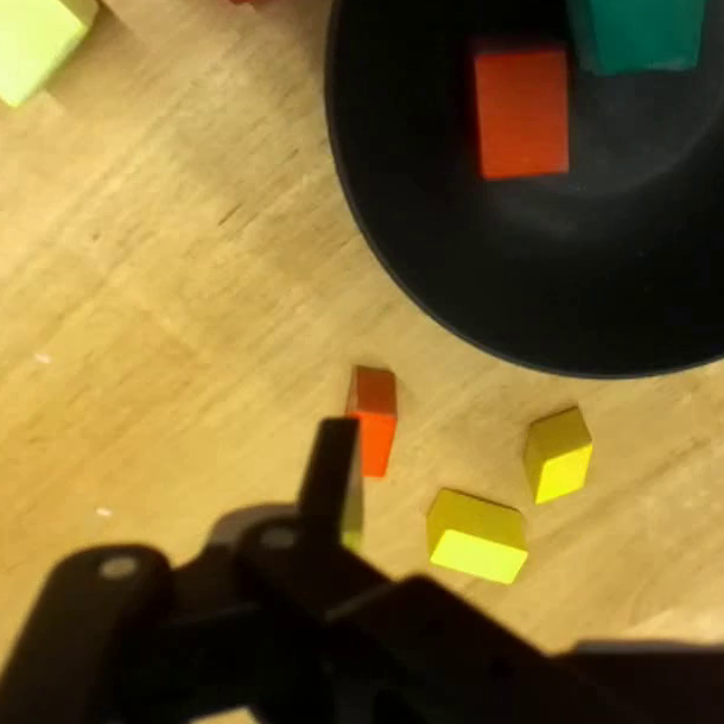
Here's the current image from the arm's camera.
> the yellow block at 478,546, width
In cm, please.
4.3
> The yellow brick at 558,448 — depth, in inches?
13.2
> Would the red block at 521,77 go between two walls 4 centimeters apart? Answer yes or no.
Yes
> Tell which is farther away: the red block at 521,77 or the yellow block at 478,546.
yellow block
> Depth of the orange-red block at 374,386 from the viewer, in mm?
325
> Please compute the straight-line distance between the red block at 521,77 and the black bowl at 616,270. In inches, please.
3.2
